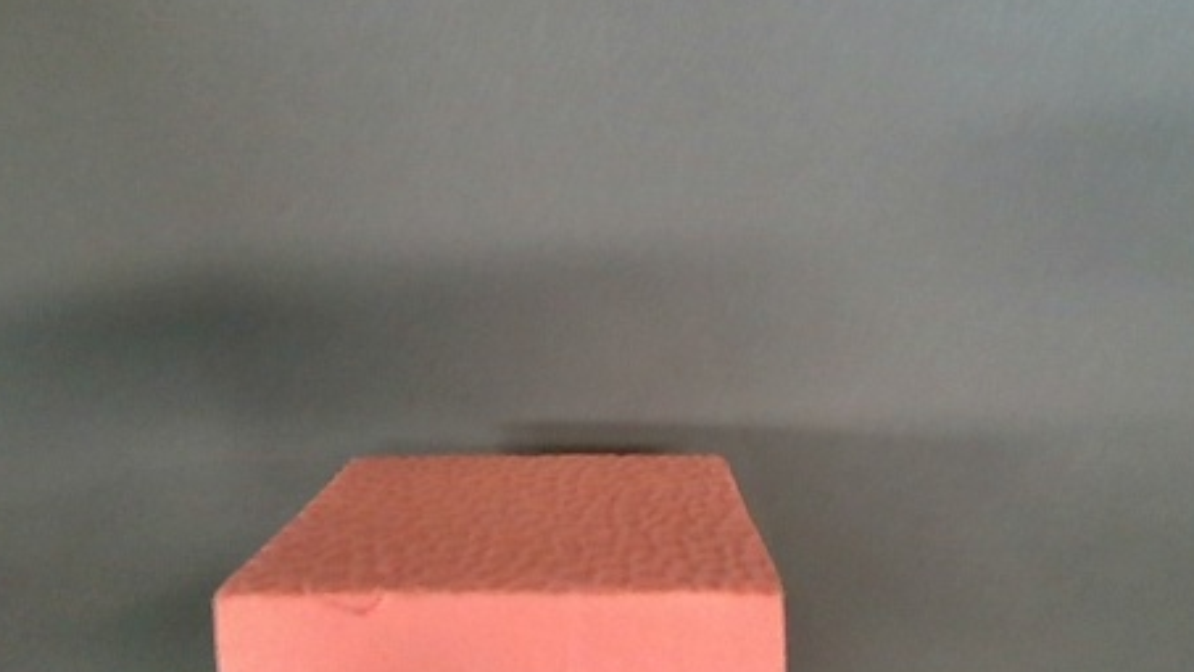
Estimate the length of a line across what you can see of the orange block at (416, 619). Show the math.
Real size ~ 6.0 cm
Opposite edges: (214, 621), (784, 618)
Size in the image = sqrt((784 - 214)**2 + (621 - 618)**2) = 570 px
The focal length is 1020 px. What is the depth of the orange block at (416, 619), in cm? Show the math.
Depth = focal length * real size / size in the image = 1020 * 6.0 / 570 = 10.7 cm
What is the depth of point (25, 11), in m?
0.191
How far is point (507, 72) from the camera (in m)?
0.180
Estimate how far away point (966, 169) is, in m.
0.171
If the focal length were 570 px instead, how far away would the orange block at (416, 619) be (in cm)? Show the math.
Depth = focal length * real size / size in the image = 570 * 6.0 / 570 = 6.0 cm
